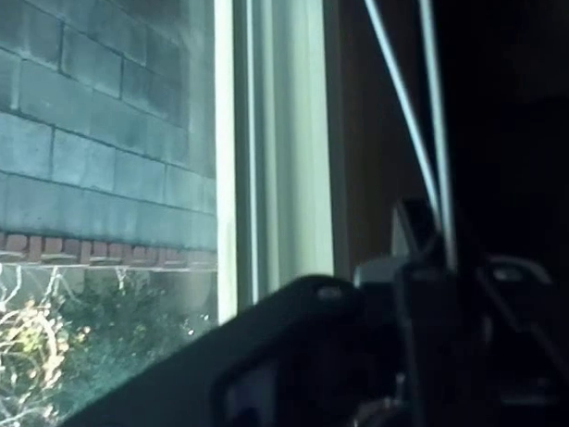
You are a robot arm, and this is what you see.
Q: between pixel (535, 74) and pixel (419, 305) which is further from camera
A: Looks like pixel (535, 74).
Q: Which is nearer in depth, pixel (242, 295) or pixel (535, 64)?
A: Pixel (242, 295) is in front.
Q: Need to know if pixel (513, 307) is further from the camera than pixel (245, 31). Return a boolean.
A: False
